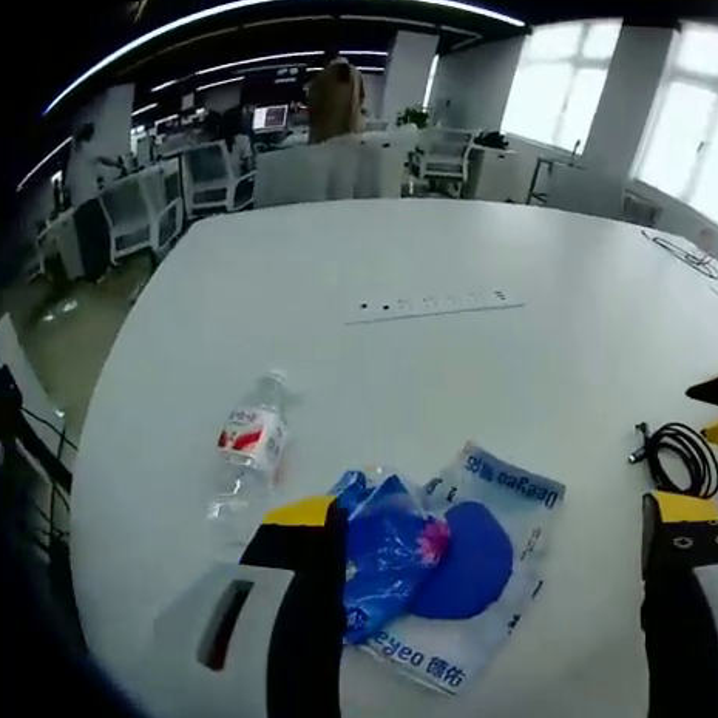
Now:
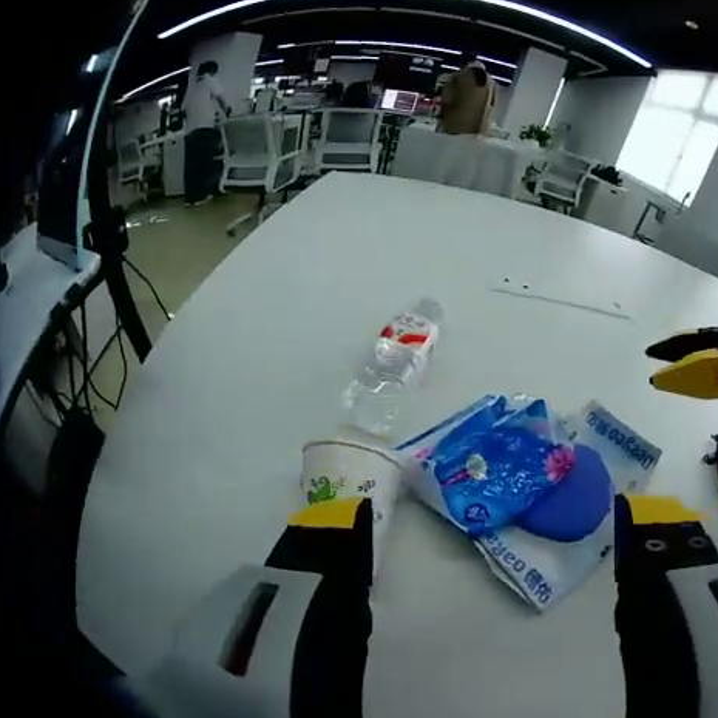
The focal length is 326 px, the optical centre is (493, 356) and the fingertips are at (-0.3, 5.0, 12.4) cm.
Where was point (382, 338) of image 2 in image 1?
[219, 448]
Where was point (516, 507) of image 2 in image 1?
[395, 600]
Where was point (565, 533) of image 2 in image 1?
[464, 609]
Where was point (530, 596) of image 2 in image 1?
[439, 684]
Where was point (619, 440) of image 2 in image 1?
[511, 483]
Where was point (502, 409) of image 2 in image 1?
[363, 488]
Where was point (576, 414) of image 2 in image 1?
[452, 465]
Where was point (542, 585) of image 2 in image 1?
[451, 670]
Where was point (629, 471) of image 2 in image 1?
[529, 519]
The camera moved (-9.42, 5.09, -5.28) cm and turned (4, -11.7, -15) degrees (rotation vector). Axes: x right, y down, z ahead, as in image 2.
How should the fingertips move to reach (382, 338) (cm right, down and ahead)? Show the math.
Match in image 1: (219, 448)
Lens distortion: too large to triangulate
Estimated depth ≈ 27.7 cm
Right of the camera ≈ -9.9 cm
Down from the camera ≈ -1.6 cm
Offset = (right, down, depth) − fingertips = (-9.9, -1.6, 27.7) − (-0.3, 5.0, 12.4) = (-9.6, -6.6, 15.3) cm
If I closed now, would that point be between the fingertips? no
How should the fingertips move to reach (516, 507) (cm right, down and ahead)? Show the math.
Match in image 1: (395, 600)
Lens distortion: too large to triangulate
Estimated depth ≈ 22.9 cm
Right of the camera ≈ 1.7 cm
Down from the camera ≈ 11.5 cm
Offset = (right, down, depth) − fingertips = (1.7, 11.5, 22.9) − (-0.3, 5.0, 12.4) = (2.0, 6.5, 10.5) cm
If I closed now, would that point be between the fingertips? no
